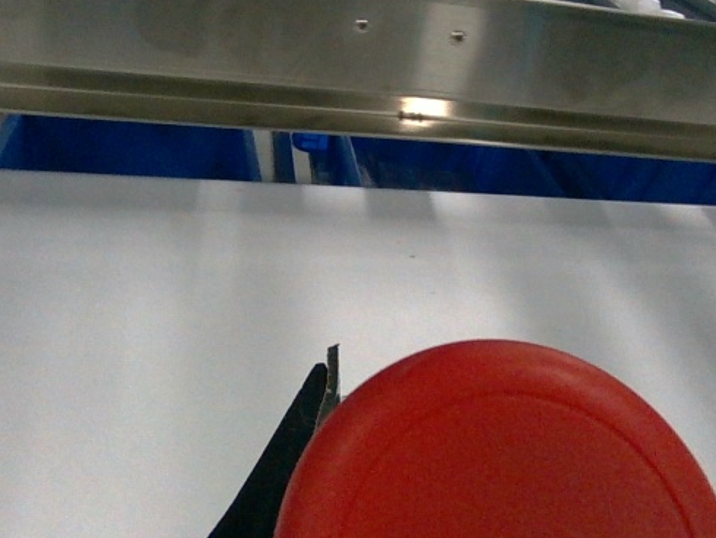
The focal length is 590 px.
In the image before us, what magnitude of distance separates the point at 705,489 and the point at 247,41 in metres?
0.313

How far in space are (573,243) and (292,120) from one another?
25.6 cm

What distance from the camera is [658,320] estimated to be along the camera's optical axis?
0.446 metres

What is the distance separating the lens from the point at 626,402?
0.228 ft

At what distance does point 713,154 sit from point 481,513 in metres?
0.483

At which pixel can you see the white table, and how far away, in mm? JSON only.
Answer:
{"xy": [66, 358], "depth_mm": 339}

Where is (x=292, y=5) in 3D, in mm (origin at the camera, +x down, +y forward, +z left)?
(-140, 311, 35)

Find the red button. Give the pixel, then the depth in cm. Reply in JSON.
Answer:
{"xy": [510, 477], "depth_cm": 6.5}

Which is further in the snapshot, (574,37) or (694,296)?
(694,296)

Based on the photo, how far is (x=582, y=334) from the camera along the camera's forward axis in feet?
1.388

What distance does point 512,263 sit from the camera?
17.90 inches

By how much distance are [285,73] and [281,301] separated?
14.3 cm

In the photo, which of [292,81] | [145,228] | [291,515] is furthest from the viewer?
[145,228]

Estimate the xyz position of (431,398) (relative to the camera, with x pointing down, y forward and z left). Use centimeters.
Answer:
(1.5, 6.8, -0.8)

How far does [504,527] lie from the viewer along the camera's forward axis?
0.063m

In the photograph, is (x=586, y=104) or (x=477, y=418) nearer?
(x=477, y=418)

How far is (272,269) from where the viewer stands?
40.6 centimetres

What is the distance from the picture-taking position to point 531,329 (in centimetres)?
41.6

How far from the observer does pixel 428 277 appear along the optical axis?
430 millimetres
